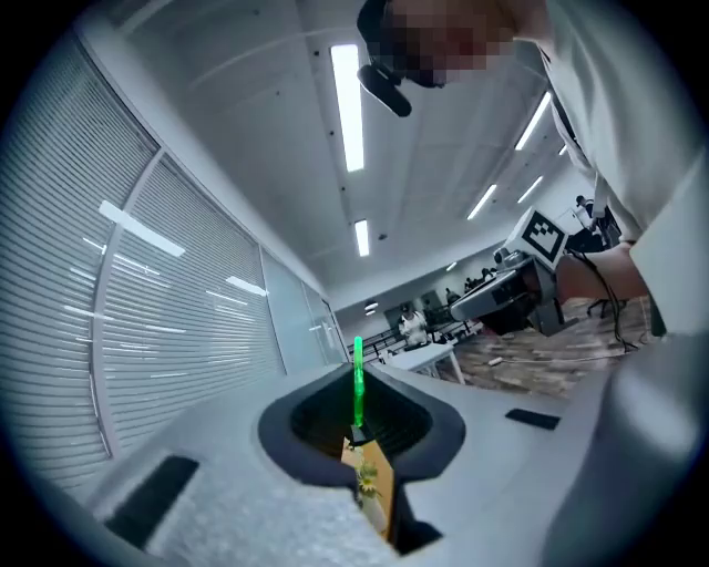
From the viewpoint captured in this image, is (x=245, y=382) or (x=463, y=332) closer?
(x=245, y=382)

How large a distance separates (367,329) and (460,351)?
2702mm

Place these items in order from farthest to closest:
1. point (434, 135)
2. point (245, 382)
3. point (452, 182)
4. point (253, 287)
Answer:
point (452, 182), point (434, 135), point (253, 287), point (245, 382)

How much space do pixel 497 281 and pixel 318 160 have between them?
2799mm

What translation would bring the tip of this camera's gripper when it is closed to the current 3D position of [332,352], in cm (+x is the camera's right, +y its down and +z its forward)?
(-39.3, 117.6, 268.3)

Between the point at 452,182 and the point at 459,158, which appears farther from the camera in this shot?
the point at 452,182

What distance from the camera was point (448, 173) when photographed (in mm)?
3151

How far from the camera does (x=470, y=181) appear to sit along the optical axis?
11.580 feet

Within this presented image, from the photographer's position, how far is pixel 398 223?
4.37m

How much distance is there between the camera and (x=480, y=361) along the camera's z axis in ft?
7.67

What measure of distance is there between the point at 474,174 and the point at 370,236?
329.8 centimetres

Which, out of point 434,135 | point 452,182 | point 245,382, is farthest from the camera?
point 452,182

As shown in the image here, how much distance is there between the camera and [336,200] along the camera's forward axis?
3011 millimetres

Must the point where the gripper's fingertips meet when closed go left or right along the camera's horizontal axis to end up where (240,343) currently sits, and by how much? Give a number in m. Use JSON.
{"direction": "left", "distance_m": 0.645}

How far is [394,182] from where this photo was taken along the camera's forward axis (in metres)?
3.03

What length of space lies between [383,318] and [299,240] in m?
3.36

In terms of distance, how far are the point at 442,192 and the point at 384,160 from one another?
2124mm

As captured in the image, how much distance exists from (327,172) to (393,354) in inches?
128.78

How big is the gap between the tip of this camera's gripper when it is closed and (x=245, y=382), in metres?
0.95

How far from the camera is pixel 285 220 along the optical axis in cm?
289.7

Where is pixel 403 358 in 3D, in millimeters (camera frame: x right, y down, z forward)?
(713, 1101, 2263)

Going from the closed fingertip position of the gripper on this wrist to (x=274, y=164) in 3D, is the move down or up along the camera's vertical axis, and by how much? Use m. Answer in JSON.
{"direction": "up", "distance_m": 1.729}

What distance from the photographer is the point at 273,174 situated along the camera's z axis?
2062mm

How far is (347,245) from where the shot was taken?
430.7 cm

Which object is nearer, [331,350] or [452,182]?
[331,350]

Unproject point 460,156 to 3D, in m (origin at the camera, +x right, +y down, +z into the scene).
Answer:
(2.274, -2.730, 2.738)

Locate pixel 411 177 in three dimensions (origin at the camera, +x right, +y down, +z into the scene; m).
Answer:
(1.176, -2.187, 3.036)
